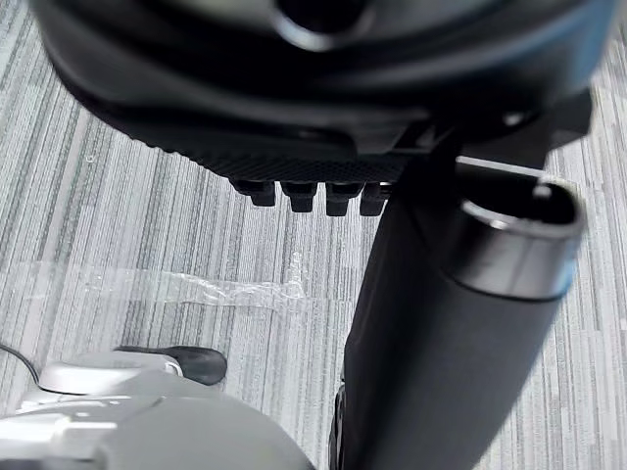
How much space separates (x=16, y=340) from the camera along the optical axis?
47.5cm

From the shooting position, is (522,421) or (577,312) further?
(577,312)

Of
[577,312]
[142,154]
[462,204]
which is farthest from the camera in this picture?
[577,312]

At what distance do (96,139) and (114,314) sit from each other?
34.5cm

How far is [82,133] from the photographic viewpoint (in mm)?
567

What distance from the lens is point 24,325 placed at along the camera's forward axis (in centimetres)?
48.3

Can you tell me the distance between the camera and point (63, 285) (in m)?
0.510

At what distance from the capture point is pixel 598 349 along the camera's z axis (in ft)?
2.911

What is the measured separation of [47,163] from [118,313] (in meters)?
0.314

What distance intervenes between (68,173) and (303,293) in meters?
0.504

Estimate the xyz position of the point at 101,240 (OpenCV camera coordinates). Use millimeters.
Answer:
(-416, -19, 540)

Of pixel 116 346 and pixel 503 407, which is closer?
pixel 503 407

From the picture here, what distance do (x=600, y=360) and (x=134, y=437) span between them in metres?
1.224

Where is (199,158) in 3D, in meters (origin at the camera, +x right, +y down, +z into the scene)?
(-0.027, -0.020, 0.062)

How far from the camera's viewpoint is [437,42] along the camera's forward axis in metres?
0.037

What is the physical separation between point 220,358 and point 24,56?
721 millimetres

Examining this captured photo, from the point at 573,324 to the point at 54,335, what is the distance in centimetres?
126.4

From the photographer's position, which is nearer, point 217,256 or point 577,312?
point 217,256

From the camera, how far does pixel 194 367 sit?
53.1 centimetres

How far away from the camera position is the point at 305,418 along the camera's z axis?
1.935 feet

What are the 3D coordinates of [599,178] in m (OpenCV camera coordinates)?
(0.995, -0.263, 1.054)

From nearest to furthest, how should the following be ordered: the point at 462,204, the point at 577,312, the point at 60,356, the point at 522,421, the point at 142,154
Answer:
the point at 462,204 < the point at 60,356 < the point at 142,154 < the point at 522,421 < the point at 577,312

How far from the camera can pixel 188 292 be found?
56.7 centimetres
